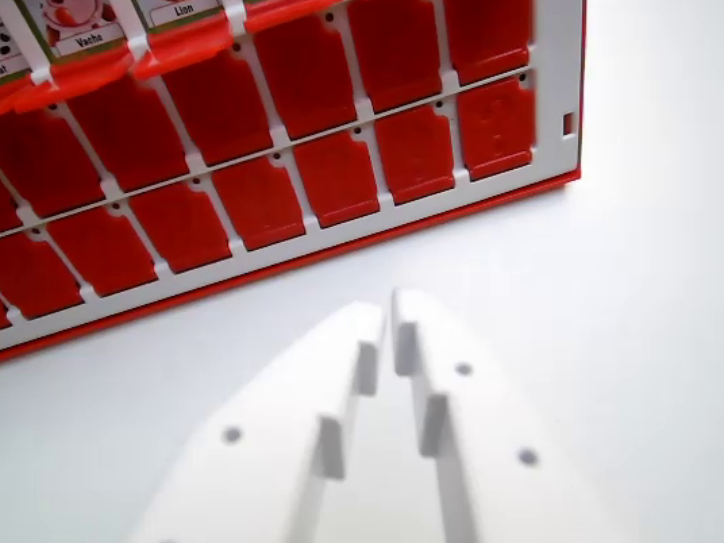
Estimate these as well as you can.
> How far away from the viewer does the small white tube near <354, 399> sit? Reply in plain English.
I can't answer that: there isn't a small white tube in the photo.
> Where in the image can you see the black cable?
I'd need a view that shows the black cable, and this one doesn't.
> Estimate the distance between the camera and the white table near <661, 301>. Reply in plain English.
It's roughly 0.194 m from the lens.
